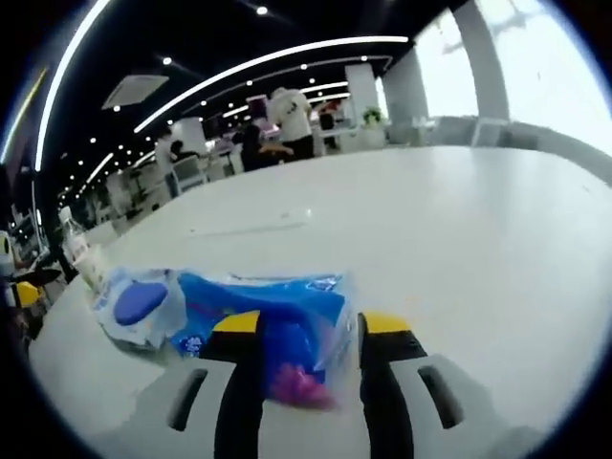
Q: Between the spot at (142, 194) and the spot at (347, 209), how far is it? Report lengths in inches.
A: About 193.4 in
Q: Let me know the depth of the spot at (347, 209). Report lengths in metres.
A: About 0.292 m
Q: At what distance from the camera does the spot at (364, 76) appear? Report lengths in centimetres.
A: About 399.3 cm
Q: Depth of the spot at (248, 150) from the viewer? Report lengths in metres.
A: About 2.214 m
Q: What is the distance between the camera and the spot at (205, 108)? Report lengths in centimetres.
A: About 419.7 cm
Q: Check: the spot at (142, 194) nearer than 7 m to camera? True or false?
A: True
